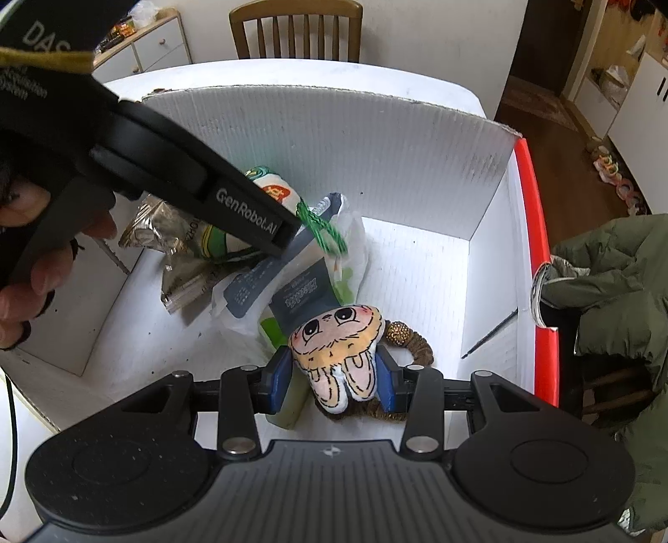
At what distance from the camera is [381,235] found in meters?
0.242

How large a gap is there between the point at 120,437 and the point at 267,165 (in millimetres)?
216

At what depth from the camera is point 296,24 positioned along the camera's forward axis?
0.801 m

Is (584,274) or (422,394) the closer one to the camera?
(422,394)

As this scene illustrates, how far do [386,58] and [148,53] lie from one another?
34.74 inches

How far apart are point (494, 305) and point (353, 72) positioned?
15.87 inches

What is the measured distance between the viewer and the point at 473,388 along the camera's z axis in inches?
3.20

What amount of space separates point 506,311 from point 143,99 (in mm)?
287

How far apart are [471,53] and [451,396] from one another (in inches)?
47.83

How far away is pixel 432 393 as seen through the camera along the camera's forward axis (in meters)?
0.078

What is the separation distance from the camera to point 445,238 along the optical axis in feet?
0.785

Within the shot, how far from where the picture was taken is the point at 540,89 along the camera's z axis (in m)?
1.911

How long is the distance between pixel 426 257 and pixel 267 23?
1.075 meters

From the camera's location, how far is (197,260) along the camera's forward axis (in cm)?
20.6

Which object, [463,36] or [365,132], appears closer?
[365,132]

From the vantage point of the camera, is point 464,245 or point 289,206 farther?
point 464,245

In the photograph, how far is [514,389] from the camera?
0.074 meters

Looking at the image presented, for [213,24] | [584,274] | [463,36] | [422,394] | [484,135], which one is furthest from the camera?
[213,24]

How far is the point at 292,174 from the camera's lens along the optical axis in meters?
0.231

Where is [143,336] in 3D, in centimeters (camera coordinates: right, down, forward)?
(-14.1, 4.4, 20.3)

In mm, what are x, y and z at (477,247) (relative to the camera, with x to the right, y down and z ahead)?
(108, -23, 212)

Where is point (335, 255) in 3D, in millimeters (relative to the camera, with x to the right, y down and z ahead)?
(2, -13, 171)

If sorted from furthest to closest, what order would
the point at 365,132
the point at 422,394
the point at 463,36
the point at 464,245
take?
1. the point at 463,36
2. the point at 464,245
3. the point at 365,132
4. the point at 422,394
